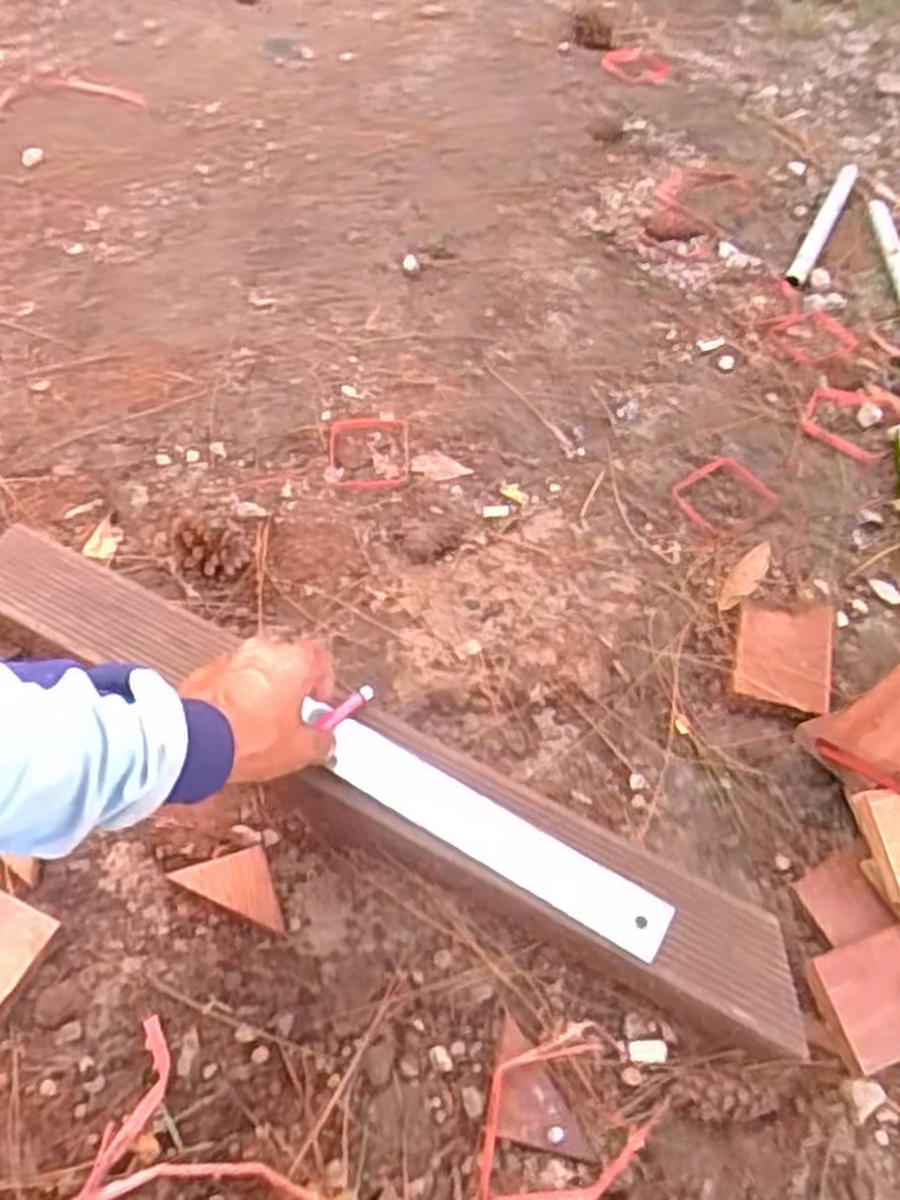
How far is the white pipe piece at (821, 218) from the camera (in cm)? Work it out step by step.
Endpoints: (855, 164), (791, 286)
Actual size ≈ 14.9 cm
Size in pixels = sqrt((855 - 791)^2 + (286 - 164)^2) = 138 px
Focal length ≈ 940 px
Depth = focal length * actual size / size in pixels = 940 * 14.9 / 138 = 101.5 cm
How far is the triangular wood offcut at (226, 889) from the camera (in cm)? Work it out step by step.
Endpoints: (168, 879), (263, 849)
Actual size ≈ 6.1 cm
Size in pixels = sqrt((263 - 168)^2 + (879 - 849)^2) = 100 px
Depth = focal length * actual size / size in pixels = 940 * 6.1 / 100 = 57.3 cm
